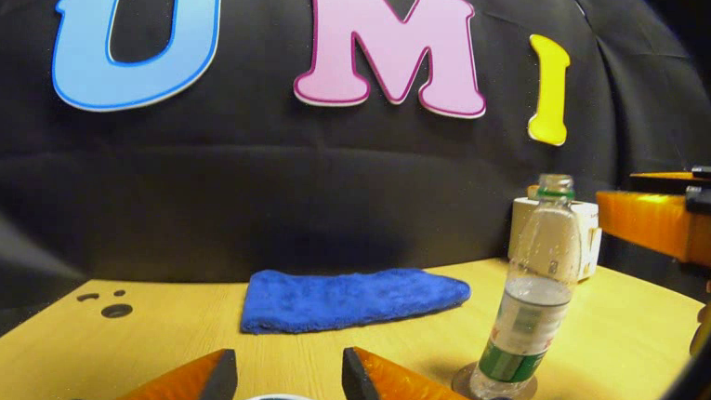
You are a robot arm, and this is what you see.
The coaster at pixel (464,383) has a depth from the camera of 8.9 inches.
For pixel (262,77) versus pixel (478,125), the deeper object is pixel (478,125).
The coaster at pixel (464,383) and pixel (118,124) sit about 22.9 inches from each other.
The z-distance from the camera to pixel (379,81) is 17.1 inches.
